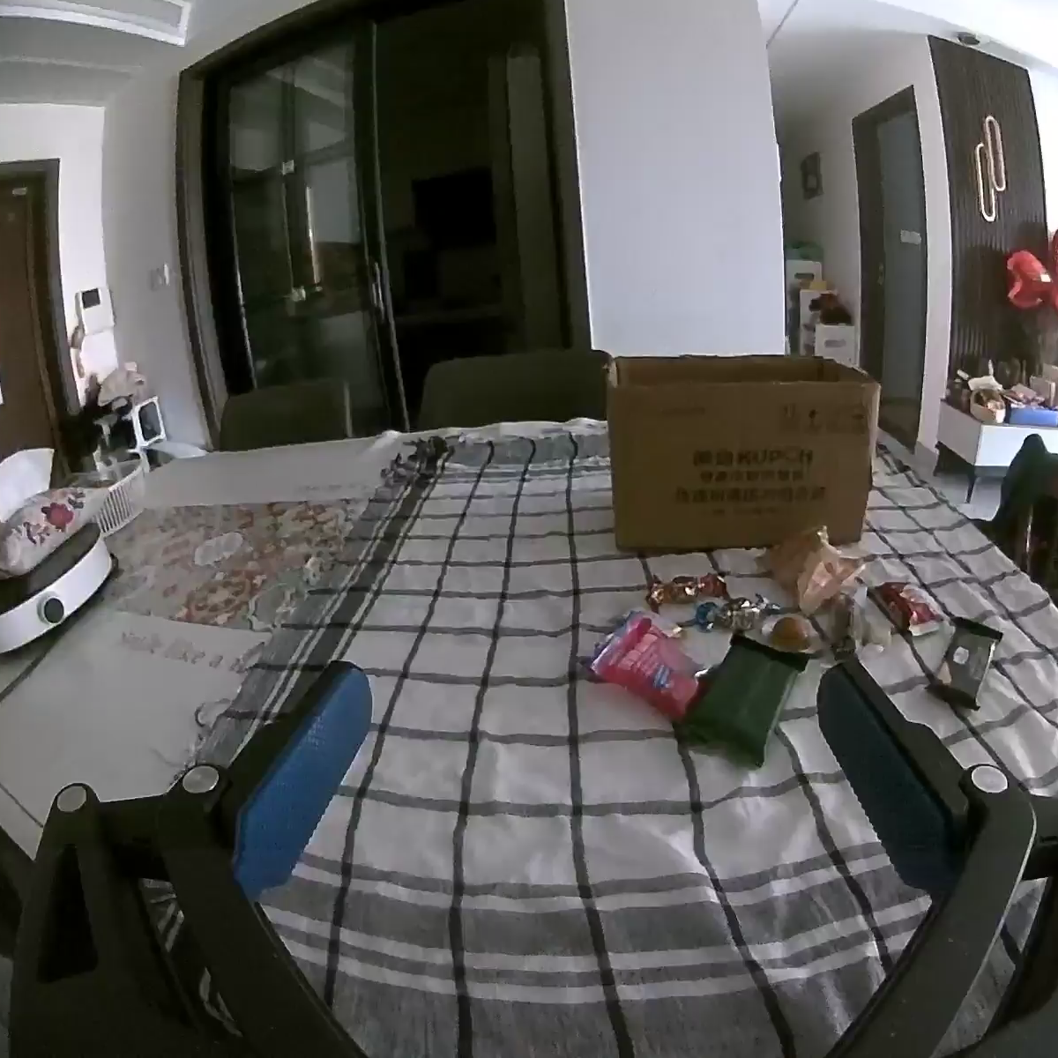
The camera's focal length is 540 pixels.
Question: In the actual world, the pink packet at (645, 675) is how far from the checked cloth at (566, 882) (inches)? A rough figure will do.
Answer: Approximately 5 in

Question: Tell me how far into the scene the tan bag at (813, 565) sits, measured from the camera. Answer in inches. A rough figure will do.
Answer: Approximately 15 in

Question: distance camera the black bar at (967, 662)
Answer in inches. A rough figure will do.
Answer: Approximately 12 in

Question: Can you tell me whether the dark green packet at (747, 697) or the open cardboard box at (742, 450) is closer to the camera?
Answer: The dark green packet

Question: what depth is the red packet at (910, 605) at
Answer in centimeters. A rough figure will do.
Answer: Approximately 35 cm

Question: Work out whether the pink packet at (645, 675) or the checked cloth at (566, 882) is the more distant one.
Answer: The pink packet

